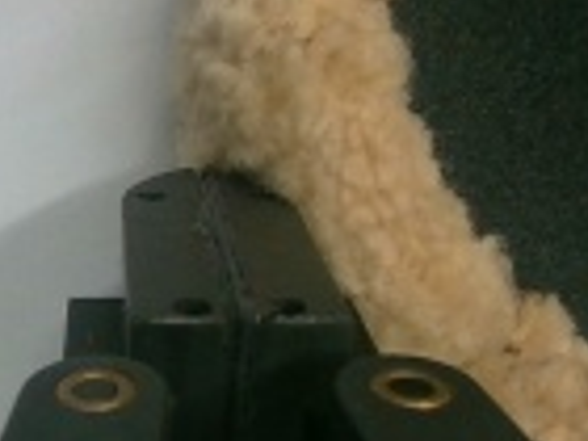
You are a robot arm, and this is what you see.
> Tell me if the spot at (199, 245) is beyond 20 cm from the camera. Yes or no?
no
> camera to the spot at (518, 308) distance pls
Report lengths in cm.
I'd estimate 11.5 cm.
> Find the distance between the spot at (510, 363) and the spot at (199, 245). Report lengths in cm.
approx 4.3 cm
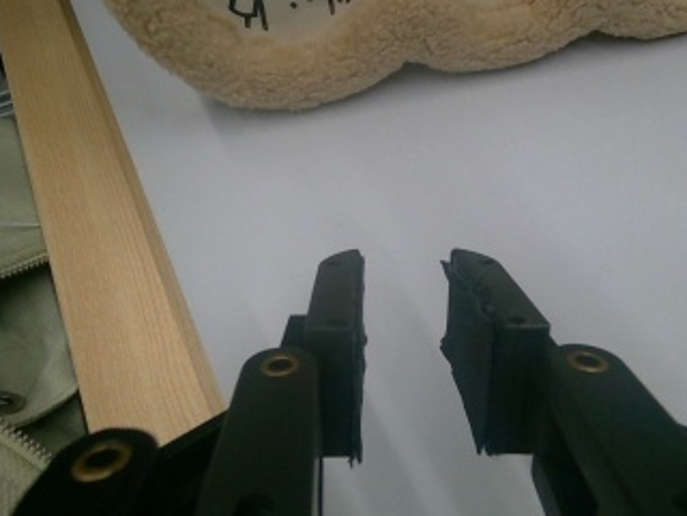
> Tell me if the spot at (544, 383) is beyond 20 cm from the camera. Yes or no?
no
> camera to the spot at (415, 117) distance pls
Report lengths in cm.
I'd estimate 20.2 cm.
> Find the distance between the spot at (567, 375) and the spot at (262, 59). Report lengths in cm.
approx 16.9 cm
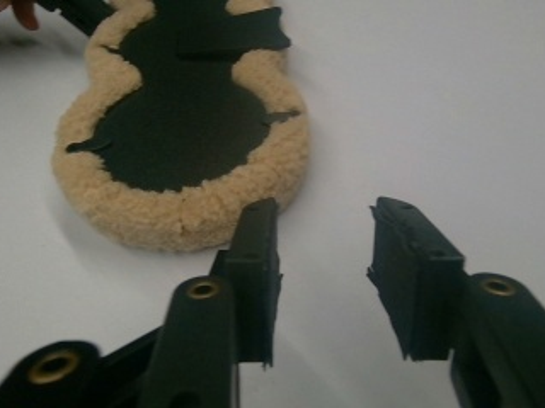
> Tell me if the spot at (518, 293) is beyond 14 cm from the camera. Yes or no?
no
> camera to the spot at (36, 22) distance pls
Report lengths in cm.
I'd estimate 29.6 cm.
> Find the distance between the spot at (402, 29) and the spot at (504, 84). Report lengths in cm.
approx 9.5 cm
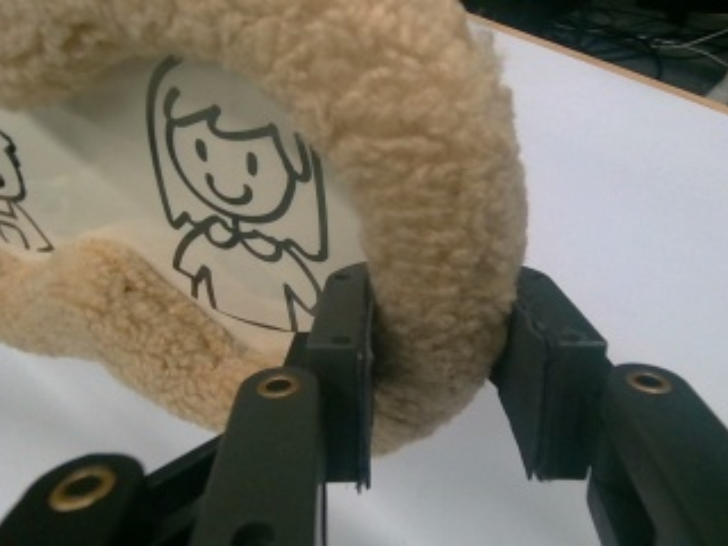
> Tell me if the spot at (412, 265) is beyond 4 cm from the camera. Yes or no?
yes
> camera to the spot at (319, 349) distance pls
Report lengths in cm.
I'd estimate 7.3 cm.
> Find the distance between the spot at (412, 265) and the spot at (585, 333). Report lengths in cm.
approx 2.9 cm
